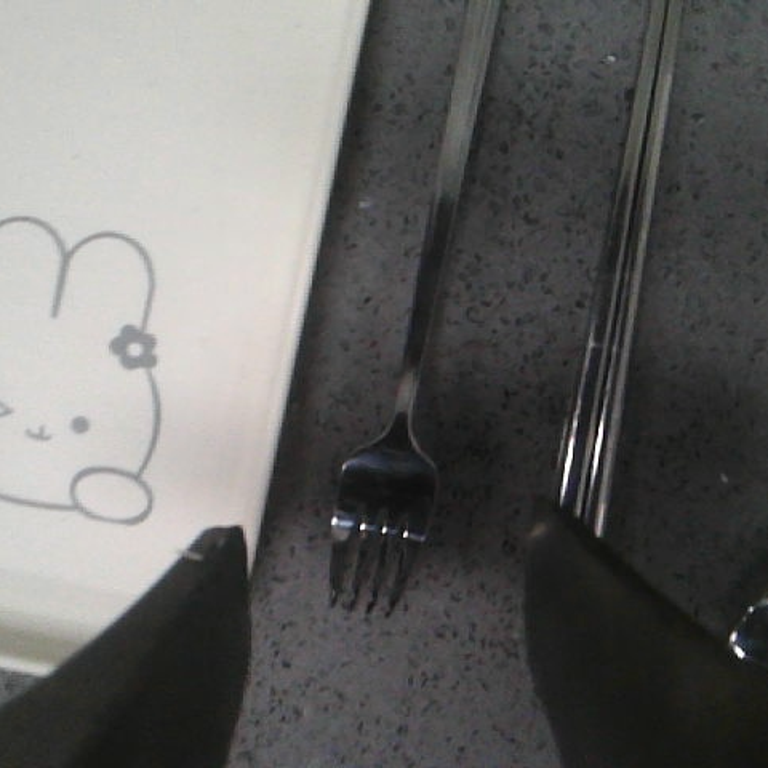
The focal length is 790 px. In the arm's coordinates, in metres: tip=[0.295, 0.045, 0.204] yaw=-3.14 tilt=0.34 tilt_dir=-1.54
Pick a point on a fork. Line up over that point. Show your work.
Fork: at (388, 492)
Where the gripper would land: (398, 483)
Error right in the image ≈ -0.002 m
Error up in the image ≈ -0.003 m
Image right, in the arm's axes = (cos(yaw), sin(yaw)) = (cos(-3.14), sin(-3.14)) = (-1.000, -0.002)
Image up, in the arm's axes = (-sin(yaw), cos(yaw)) = (0.002, -1.000)
Move = error right × image right + error up × image up = -0.002 × (-1.000, -0.002) + (-0.003) × (0.002, -1.000) = (0.002, 0.003) m
Goal = tip + move = (0.295, 0.045) + (0.002, 0.003) = (0.297, 0.048) m
Length of the move = √(0.002² + 0.003²) = 0.004 m
Lined up before moving (within 0.02 m)? 0.004 < 0.02, so yes
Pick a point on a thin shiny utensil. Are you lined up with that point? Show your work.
Thin shiny utensil: at (586, 447)
Where the gripper would land: (398, 483)
Error right in the image ≈ 0.050 m
Error up in the image ≈ 0.008 m
Image right, in the arm's axes = (cos(yaw), sin(yaw)) = (cos(-3.14), sin(-3.14)) = (-1.000, -0.002)
Image up, in the arm's axes = (-sin(yaw), cos(yaw)) = (0.002, -1.000)
Move = error right × image right + error up × image up = 0.050 × (-1.000, -0.002) + 0.008 × (0.002, -1.000) = (-0.050, -0.008) m
Goal = tip + move = (0.295, 0.045) + (-0.050, -0.008) = (0.245, 0.037) m
Length of the move = √((-0.050)² + (-0.008)²) = 0.051 m
Lined up (within 0.02 m)? 0.051 ≥ 0.02, so no
